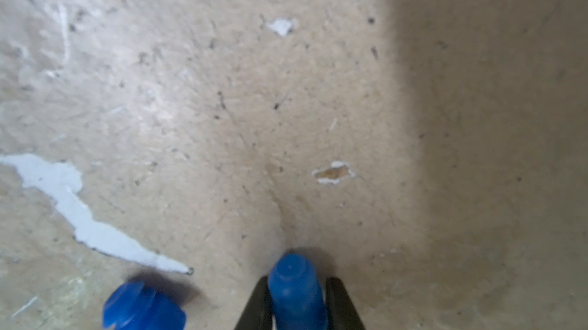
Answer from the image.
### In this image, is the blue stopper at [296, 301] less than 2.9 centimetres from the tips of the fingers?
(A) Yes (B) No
(A) Yes

